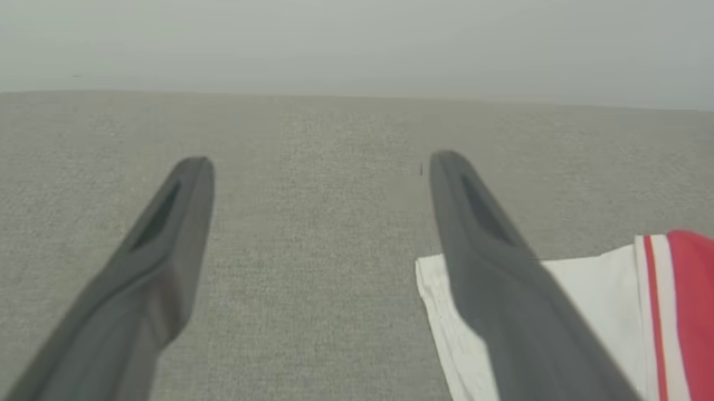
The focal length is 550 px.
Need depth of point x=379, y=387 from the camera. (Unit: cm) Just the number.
25
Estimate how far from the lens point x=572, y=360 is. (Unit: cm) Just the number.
7
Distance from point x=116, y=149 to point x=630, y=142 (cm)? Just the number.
39
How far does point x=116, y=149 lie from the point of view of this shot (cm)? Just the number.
39
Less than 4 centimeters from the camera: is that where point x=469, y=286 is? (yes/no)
No
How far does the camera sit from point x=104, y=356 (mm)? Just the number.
68
